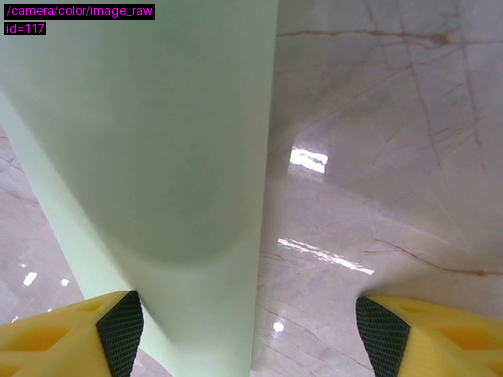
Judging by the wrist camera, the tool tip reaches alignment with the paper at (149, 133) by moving up.
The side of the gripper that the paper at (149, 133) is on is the left.
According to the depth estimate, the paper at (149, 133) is 7.2 centimeters from the camera.
